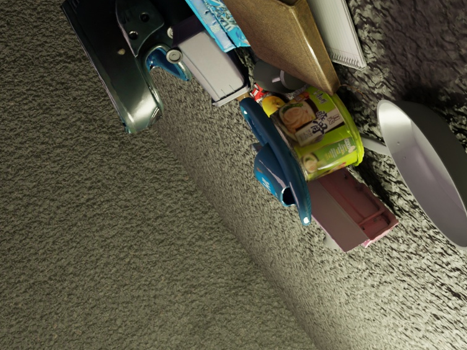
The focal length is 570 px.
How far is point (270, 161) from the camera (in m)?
0.79
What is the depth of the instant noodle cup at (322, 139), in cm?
86.5
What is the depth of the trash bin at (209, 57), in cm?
106.8
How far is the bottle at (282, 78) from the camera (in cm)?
91.9
